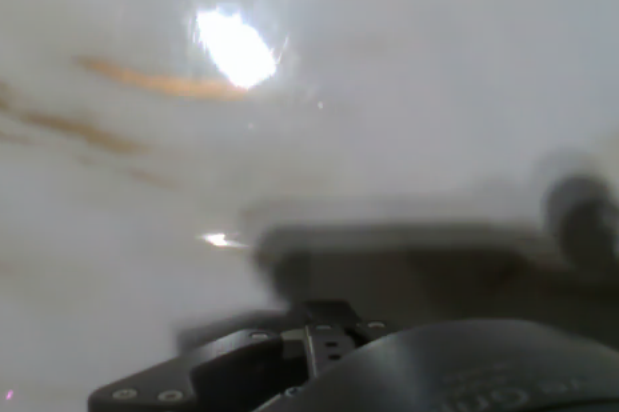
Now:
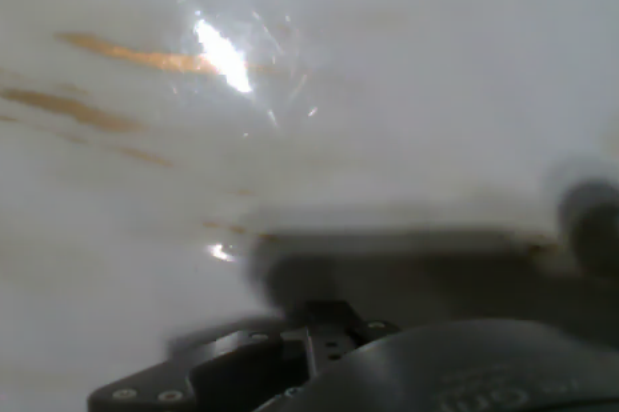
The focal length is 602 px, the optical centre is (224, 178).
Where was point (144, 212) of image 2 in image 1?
[150, 226]
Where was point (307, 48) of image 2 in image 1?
[304, 72]
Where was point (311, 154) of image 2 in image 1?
[307, 172]
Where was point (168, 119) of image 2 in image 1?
[173, 138]
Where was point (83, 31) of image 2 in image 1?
[94, 56]
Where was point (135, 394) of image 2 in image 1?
on the gripper
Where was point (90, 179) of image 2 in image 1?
[99, 194]
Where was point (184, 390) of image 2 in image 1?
on the gripper
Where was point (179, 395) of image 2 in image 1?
on the gripper
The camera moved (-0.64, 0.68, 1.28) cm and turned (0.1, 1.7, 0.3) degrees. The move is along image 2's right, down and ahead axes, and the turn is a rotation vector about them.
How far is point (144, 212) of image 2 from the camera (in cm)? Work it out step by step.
In image 1: (150, 226)
Lens distortion: small
Without the rotation = (150, 226) rotated by (-0.1, -1.7, -0.3) degrees = (132, 228)
Shift in y = 228 − 212 = 16 px
Pixels from centre = 228 − 178 = 50 px
Depth = (focal length × move down − pixels from centre × move ahead) / shift = (602 × 0.68 − 50 × 1.28) / 16 = (409.36 − 64) / 16 = 345.36 / 16 = 21.6 cm
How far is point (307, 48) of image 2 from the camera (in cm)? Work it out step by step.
In image 1: (304, 72)
Lens distortion: small
Without the rotation = (304, 72) rotated by (-0.1, -1.7, -0.3) degrees = (285, 73)
Shift in y = 73 − 48 = 25 px
Pixels from centre = 73 − 178 = -105 px
Depth = (focal length × move down − pixels from centre × move ahead) / shift = (602 × 0.68 − (-105) × 1.28) / 25 = (409.36 − (-134.4)) / 25 = 543.76 / 25 = 21.8 cm
